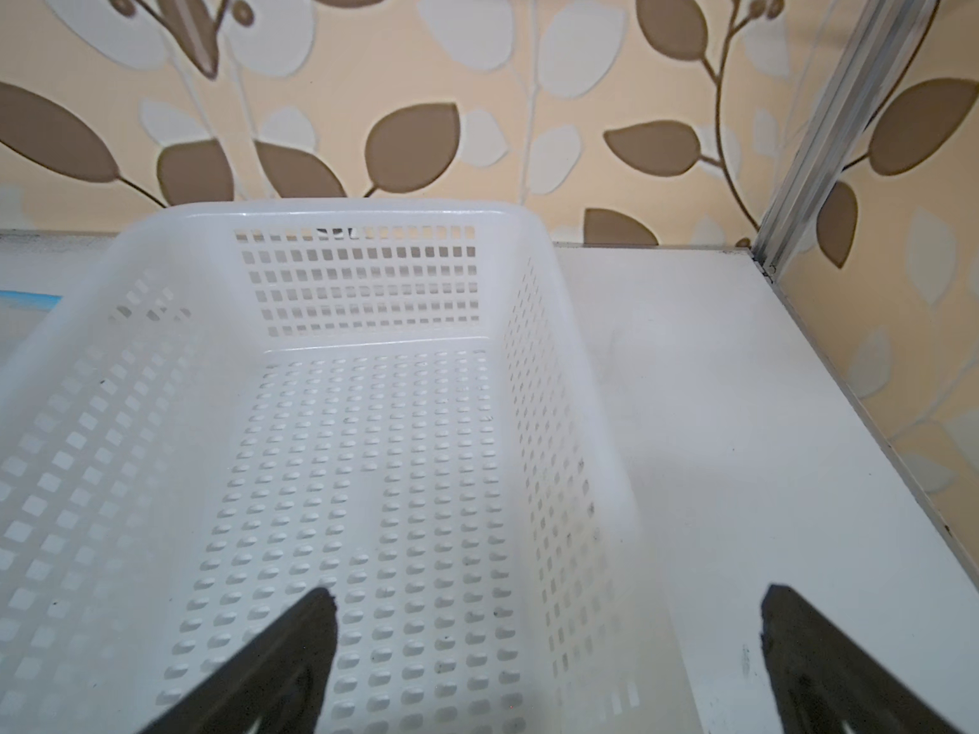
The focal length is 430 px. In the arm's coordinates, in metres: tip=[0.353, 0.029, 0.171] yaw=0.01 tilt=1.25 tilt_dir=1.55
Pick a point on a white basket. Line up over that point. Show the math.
White basket: pixel (299, 402)
Spot straight below the gripper: (514, 726)
Error right in the image ≈ -0.166 m
Error up in the image ≈ 0.174 m
Image right, in the arm's axes = (cos(yaw), sin(yaw)) = (cos(0.01), sin(0.01)) = (1.000, 0.010)
Image up, in the arm's axes = (-sin(yaw), cos(yaw)) = (-0.010, 1.000)
Move = error right × image right + error up × image up = -0.166 × (1.000, 0.010) + 0.174 × (-0.010, 1.000) = (-0.168, 0.172) m
New position = tip + move = (0.353, 0.029) + (-0.168, 0.172) = (0.185, 0.201) m
Distance to move = √((-0.168)² + 0.172²) = 0.240 m
Already lined up (within 0.02 m)? 0.240 ≥ 0.02, so no
